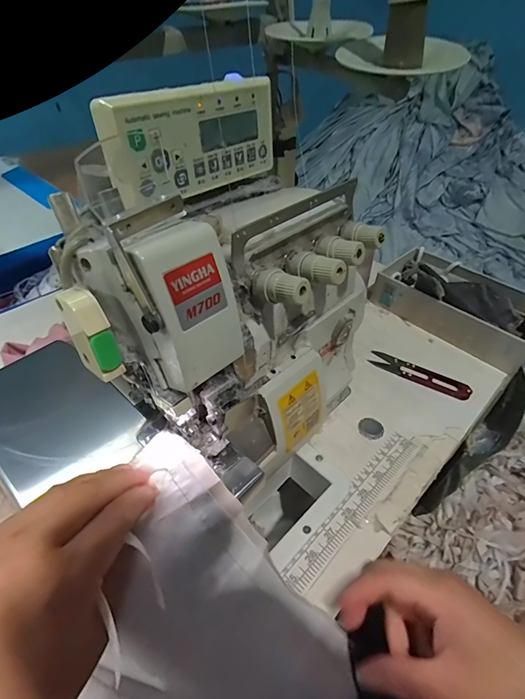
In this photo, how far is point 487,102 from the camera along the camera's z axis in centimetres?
168.2

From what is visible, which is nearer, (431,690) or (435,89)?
(431,690)

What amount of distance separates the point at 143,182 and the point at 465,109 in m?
1.971

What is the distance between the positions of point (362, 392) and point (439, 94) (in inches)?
71.21

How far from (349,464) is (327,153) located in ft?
6.194

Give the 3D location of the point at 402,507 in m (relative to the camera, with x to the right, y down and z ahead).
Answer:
(0.127, 0.143, 0.350)

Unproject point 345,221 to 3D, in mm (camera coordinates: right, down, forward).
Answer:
(67, -103, 312)

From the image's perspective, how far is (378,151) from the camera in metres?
1.791

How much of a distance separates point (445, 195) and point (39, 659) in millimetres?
1994

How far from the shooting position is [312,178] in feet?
6.592

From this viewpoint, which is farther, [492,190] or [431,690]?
[492,190]

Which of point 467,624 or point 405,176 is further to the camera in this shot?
point 405,176

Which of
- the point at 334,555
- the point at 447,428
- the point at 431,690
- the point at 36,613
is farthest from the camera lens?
the point at 447,428

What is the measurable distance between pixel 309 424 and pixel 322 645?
0.163 meters

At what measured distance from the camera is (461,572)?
0.677 m

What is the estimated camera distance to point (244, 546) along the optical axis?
0.817 ft

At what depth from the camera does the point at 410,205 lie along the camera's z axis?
5.817 ft

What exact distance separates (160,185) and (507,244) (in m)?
1.893

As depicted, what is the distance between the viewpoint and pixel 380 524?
33.9 centimetres

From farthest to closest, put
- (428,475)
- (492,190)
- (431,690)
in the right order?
(492,190) → (428,475) → (431,690)

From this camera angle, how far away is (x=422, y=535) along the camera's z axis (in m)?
0.709

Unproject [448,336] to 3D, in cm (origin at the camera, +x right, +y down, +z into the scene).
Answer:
(24.6, -1.7, 51.0)

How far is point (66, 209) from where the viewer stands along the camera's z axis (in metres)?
0.207
